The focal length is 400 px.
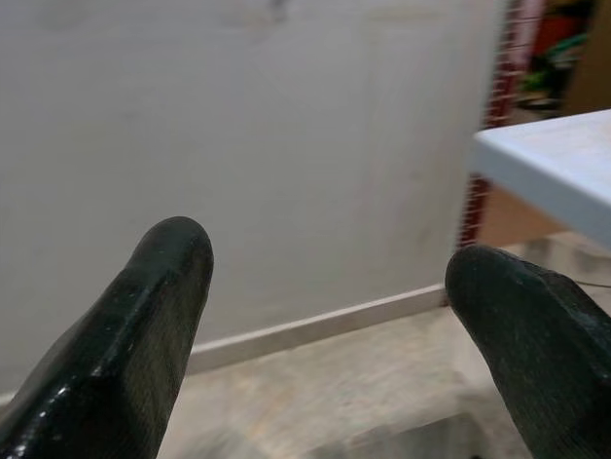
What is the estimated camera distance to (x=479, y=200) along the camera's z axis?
1.020m

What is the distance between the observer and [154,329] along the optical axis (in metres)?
0.066

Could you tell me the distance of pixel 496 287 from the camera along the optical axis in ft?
0.281

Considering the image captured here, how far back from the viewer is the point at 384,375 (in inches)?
39.51

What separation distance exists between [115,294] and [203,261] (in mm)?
31

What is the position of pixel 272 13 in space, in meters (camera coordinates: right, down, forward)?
(-0.060, -0.395, 0.721)

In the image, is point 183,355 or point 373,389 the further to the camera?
point 373,389

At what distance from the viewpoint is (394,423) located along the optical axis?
2.946ft

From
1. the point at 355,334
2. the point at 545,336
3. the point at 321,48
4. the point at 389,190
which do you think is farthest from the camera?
the point at 355,334

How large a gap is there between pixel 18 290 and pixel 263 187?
52.5cm

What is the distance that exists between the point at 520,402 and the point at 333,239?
2.878 feet

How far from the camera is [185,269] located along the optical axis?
0.082 metres

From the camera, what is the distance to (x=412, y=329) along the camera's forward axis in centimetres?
112.4

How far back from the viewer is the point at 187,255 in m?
0.085

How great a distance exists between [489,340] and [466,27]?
0.903 m

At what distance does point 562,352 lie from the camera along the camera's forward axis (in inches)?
2.57

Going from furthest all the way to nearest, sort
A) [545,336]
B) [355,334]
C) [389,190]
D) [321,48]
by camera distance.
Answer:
[355,334] → [389,190] → [321,48] → [545,336]

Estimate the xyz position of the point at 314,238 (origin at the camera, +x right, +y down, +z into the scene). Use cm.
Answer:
(2.0, 2.0, 93.3)

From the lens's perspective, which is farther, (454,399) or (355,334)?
(355,334)

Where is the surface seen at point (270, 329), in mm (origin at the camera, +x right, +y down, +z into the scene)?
(-91, 260, 1036)

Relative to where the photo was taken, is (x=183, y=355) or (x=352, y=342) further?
(x=352, y=342)

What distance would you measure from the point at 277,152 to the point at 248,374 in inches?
22.59

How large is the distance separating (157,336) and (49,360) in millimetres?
15
